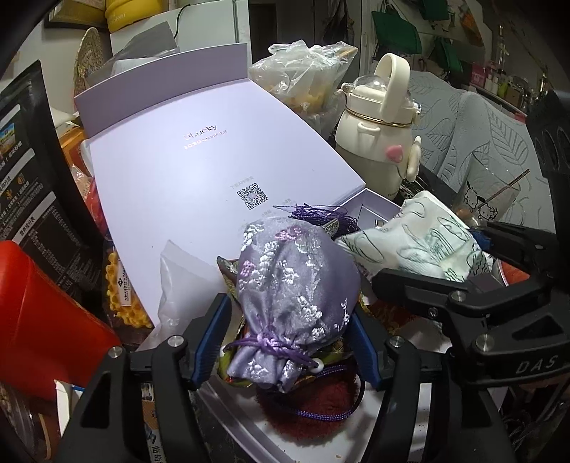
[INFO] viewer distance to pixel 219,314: 9.1 cm
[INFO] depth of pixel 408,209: 12.1 cm
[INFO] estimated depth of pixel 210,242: 14.6 cm
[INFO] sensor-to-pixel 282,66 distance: 22.3 cm
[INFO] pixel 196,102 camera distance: 19.6 cm
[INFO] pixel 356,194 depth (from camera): 20.2 cm
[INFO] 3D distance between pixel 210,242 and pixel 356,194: 14.2 cm
